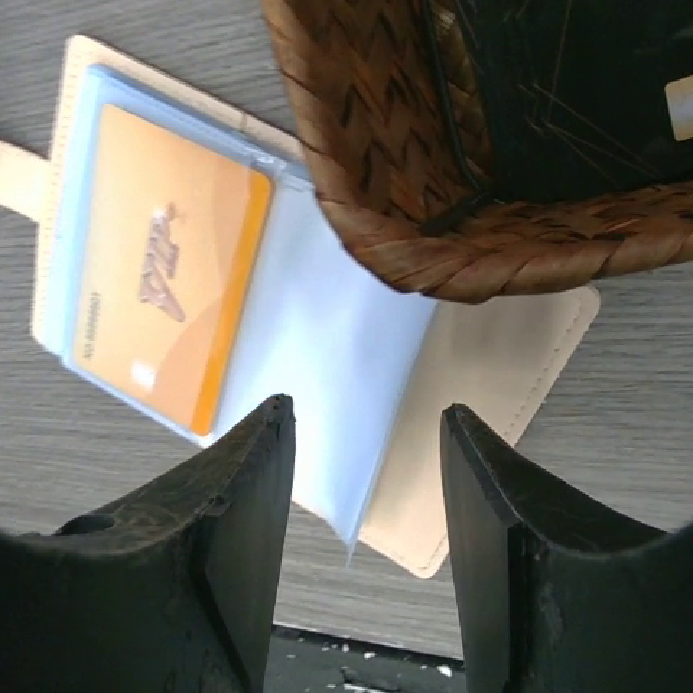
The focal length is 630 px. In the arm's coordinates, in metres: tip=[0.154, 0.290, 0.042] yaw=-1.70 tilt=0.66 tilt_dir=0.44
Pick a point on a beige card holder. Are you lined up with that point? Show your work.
Beige card holder: at (500, 345)
Going straight down, the gripper lands at: (388, 396)
Error right in the image ≈ 0.025 m
Error up in the image ≈ 0.012 m
Image right, in the arm's axes = (cos(yaw), sin(yaw)) = (cos(-1.70), sin(-1.70)) = (-0.129, -0.992)
Image up, in the arm's axes = (-sin(yaw), cos(yaw)) = (0.992, -0.129)
Move = error right · image right + error up · image up = 0.025 · (-0.129, -0.992) + 0.012 · (0.992, -0.129) = (0.009, -0.026) m
Target = tip + move = (0.154, 0.290) + (0.009, -0.026) = (0.163, 0.264) m
Distance to move = √(0.009² + (-0.026)²) = 0.028 m
Lined up (within 0.02 m)? 0.028 ≥ 0.02, so no
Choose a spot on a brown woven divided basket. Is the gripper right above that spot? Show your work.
Brown woven divided basket: at (521, 249)
Going straight down, the gripper lands at: (388, 396)
Error right in the image ≈ 0.041 m
Error up in the image ≈ 0.051 m
Image right, in the arm's axes = (cos(yaw), sin(yaw)) = (cos(-1.70), sin(-1.70)) = (-0.129, -0.992)
Image up, in the arm's axes = (-sin(yaw), cos(yaw)) = (0.992, -0.129)
Move = error right · image right + error up · image up = 0.041 · (-0.129, -0.992) + 0.051 · (0.992, -0.129) = (0.045, -0.047) m
Target = tip + move = (0.154, 0.290) + (0.045, -0.047) = (0.199, 0.243) m
Distance to move = √(0.045² + (-0.047)²) = 0.065 m
Lined up (within 0.02 m)? 0.065 ≥ 0.02, so no
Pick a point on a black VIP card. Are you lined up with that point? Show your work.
Black VIP card: at (644, 90)
Going straight down, the gripper lands at: (388, 396)
Error right in the image ≈ 0.052 m
Error up in the image ≈ 0.072 m
Image right, in the arm's axes = (cos(yaw), sin(yaw)) = (cos(-1.70), sin(-1.70)) = (-0.129, -0.992)
Image up, in the arm's axes = (-sin(yaw), cos(yaw)) = (0.992, -0.129)
Move = error right · image right + error up · image up = 0.052 · (-0.129, -0.992) + 0.072 · (0.992, -0.129) = (0.065, -0.061) m
Target = tip + move = (0.154, 0.290) + (0.065, -0.061) = (0.219, 0.229) m
Distance to move = √(0.065² + (-0.061)²) = 0.089 m
Lined up (within 0.02 m)? 0.089 ≥ 0.02, so no
